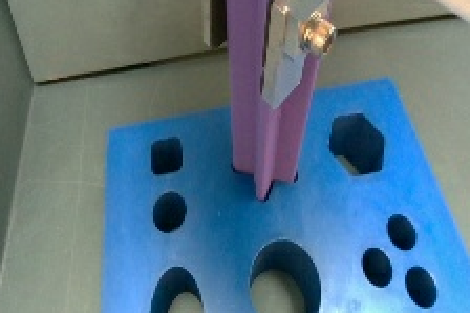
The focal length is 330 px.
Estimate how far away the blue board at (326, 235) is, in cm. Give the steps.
True size ≈ 23.1 cm
Edge pixels: (105, 235), (458, 235)
Size in the image = 458 − 105 = 353 px
Distance = focal length × true size / size in the image = 330 × 23.1 / 353 = 21.6 cm
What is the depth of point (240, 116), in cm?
18.2
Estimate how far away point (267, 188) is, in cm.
22.1
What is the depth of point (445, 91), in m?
0.324
